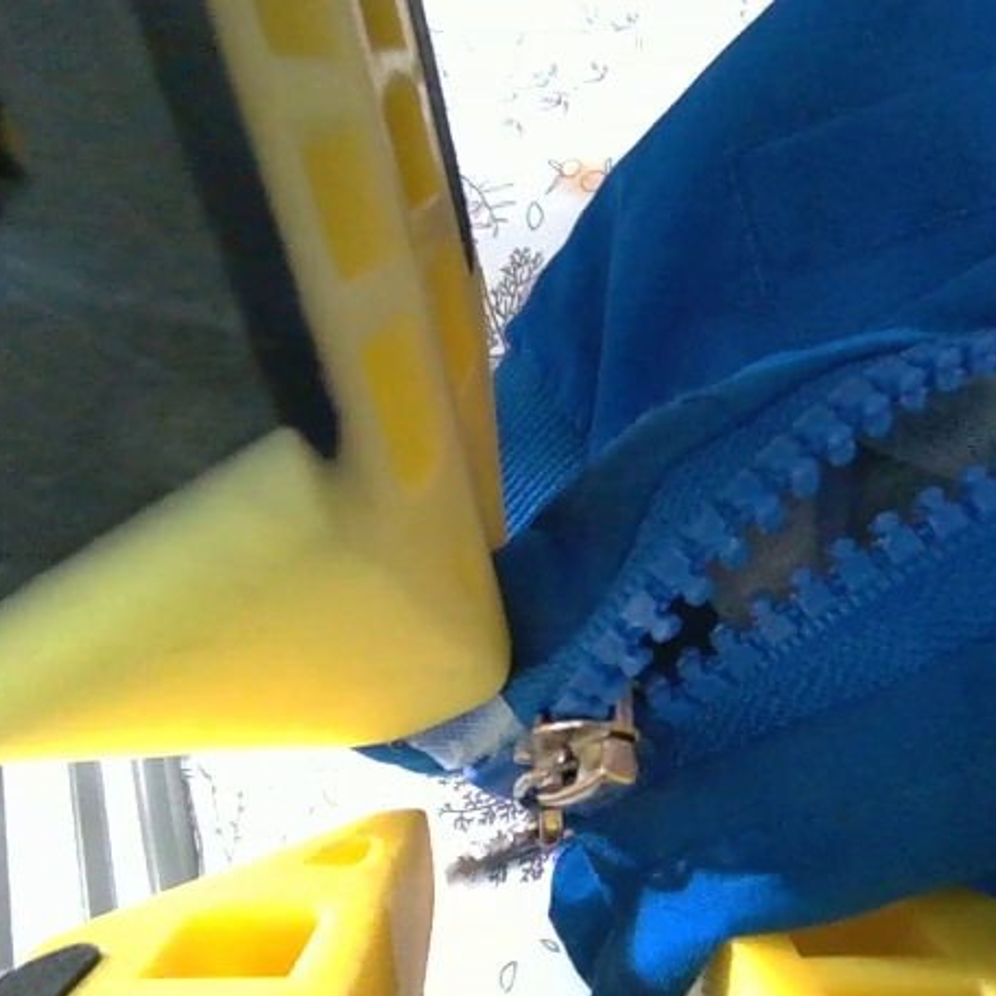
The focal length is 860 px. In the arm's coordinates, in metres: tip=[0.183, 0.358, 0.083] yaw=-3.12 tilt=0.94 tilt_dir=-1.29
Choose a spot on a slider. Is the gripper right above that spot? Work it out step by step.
Slider: pixel (575, 765)
Going straight down, the gripper lands at: (548, 848)
Offset right in the image ≈ 0.012 m
Offset up in the image ≈ 0.003 m
Image right, in the arm's axes = (cos(yaw), sin(yaw)) = (cos(-3.12), sin(-3.12)) = (-1.000, -0.022)
Image up, in the arm's axes = (-sin(yaw), cos(yaw)) = (0.022, -1.000)
Move = offset right * image right + offset up * image up = 0.012 * (-1.000, -0.022) + 0.003 * (0.022, -1.000) = (-0.012, -0.003) m
Target = tip + move = (0.183, 0.358) + (-0.012, -0.003) = (0.171, 0.355) m
Distance to move = sqrt((-0.012)^2 + (-0.003)^2) = 0.012 m
Lined up (within 0.02 m)? 0.012 < 0.02, so yes
